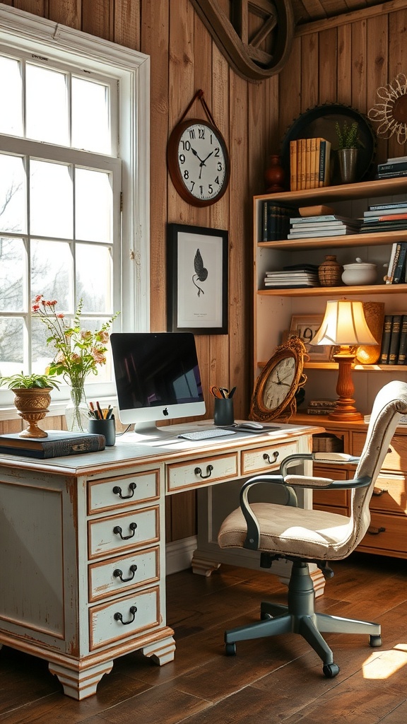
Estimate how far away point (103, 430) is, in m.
2.926
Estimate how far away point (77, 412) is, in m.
3.076
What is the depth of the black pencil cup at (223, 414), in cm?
350.8
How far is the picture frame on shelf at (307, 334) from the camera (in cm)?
439.8
